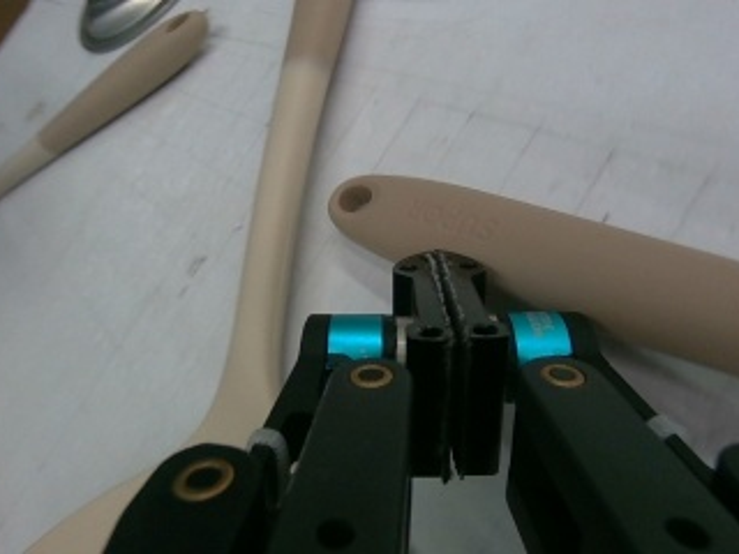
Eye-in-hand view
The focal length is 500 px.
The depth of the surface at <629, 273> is 0.076m.
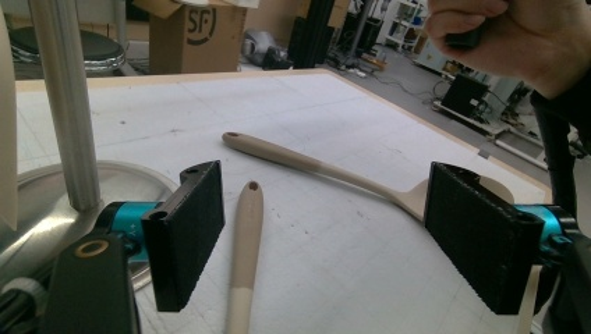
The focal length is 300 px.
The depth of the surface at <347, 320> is 0.219m.
